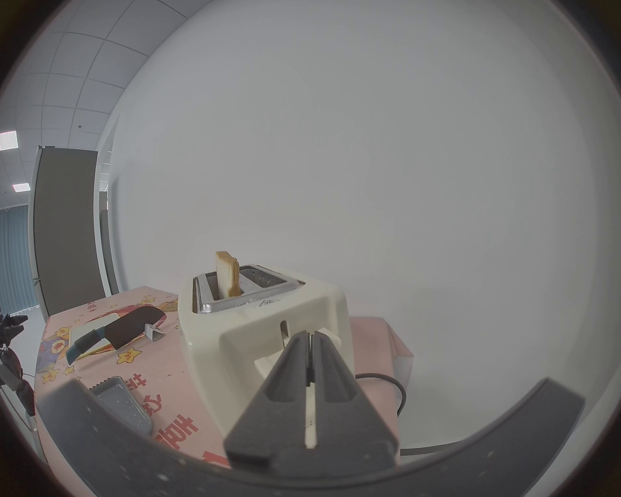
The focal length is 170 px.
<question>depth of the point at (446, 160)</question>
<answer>Around 27.5 cm</answer>
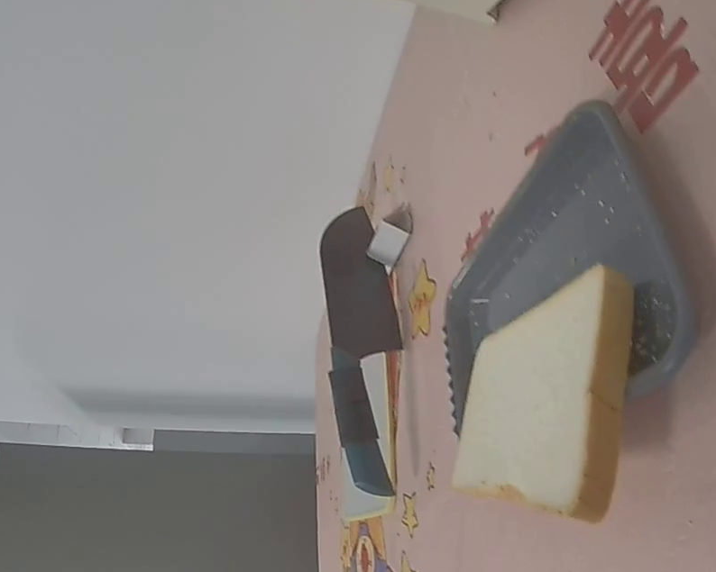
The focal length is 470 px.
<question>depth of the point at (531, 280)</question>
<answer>Around 20.9 cm</answer>
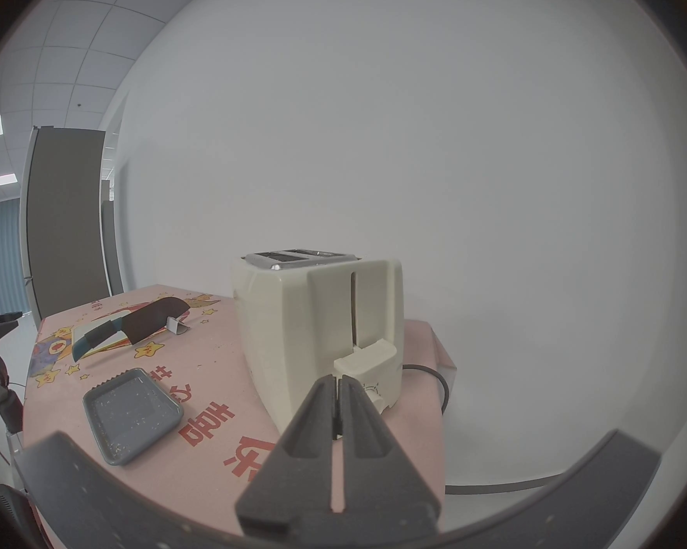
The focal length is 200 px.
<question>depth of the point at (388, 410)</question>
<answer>Around 19.3 cm</answer>
